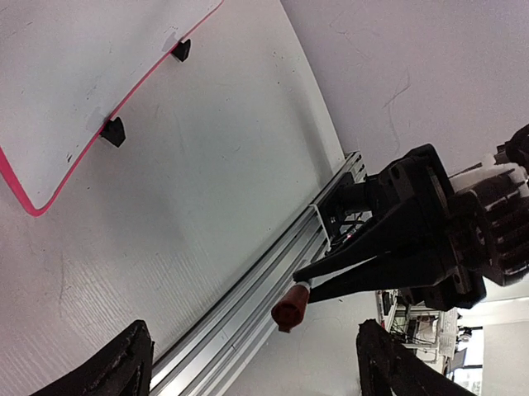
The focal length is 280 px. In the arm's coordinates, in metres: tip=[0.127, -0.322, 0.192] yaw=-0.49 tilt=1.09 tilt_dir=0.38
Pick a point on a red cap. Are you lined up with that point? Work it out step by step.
Red cap: at (289, 308)
Spot straight below the gripper: (90, 292)
Offset right in the image ≈ 0.015 m
Offset up in the image ≈ 0.008 m (measured parallel to the ground, though from here the point appears below the landing spot)
Image right, in the arm's axes = (cos(yaw), sin(yaw)) = (cos(-0.49), sin(-0.49)) = (0.882, -0.471)
Image up, in the arm's axes = (-sin(yaw), cos(yaw)) = (0.471, 0.882)
Move = offset right × image right + offset up × image up = 0.015 × (0.882, -0.471) + 0.008 × (0.471, 0.882) = (0.017, 0.000) m
Target = tip + move = (0.127, -0.322) + (0.017, 0.000) = (0.144, -0.322) m
Distance to move = √(0.017² + 0.000²) = 0.017 m
Lined up (within 0.02 m)? 0.017 < 0.02, so yes
